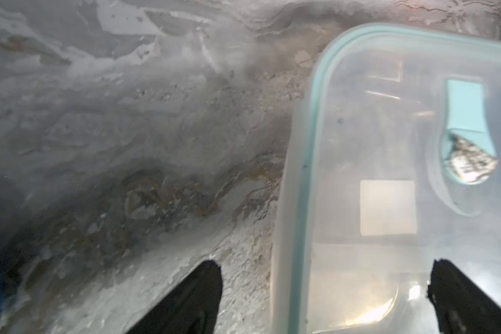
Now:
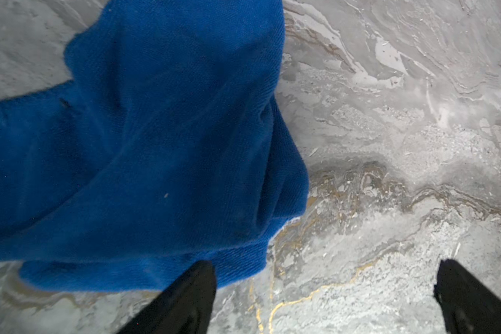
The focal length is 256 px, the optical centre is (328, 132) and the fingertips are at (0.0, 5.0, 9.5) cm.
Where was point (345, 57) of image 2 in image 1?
[46, 47]
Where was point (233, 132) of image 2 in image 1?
out of view
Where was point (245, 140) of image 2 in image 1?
out of view
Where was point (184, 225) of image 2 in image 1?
out of view
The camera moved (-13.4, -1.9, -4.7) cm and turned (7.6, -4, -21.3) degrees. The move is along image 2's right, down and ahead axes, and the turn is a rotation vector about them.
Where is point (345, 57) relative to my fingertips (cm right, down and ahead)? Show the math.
Same point in image 1: (46, 47)
Lens distortion: small
Without the rotation = (46, 47) rotated by (-7.6, 4, 21.3) degrees = (133, 5)
Shift in x = 133 - 345 = -212 px
Pixels from centre = 133 - 328 = -195 px
Depth = (focal length * move right - pixels from centre * move ahead) / shift = (256 * (-13.4) - (-195) * (-4.7)) / (-212) = (-3430.4 - 916.5) / (-212) = -4346.9 / (-212) = 20.5 cm
Right of the camera: about 1.4 cm
Down from the camera: about -5.6 cm
From the fingertips = (right, down, depth) - fingertips = (1.4, -5.6, 20.5) - (0.0, 5.0, 9.5) = (1.4, -10.6, 11.0) cm
Is that point where the fingertips would close? no
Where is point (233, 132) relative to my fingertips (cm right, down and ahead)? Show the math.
Same point in image 1: out of view, so can't triangulate
Estimated depth: about 15.4 cm
Right of the camera = (x - centre x) * depth / focal length = (233 - 328) * 15.4 / 256 = -5.7 cm
Down from the camera = (y - centre y) * depth / focal length = (132 - 132) * 15.4 / 256 = 0.0 cm
From the fingertips = (right, down, depth) - fingertips = (-5.7, 0.0, 15.4) - (0.0, 5.0, 9.5) = (-5.7, -5.0, 5.9) cm
Is that point where the fingertips would close? no
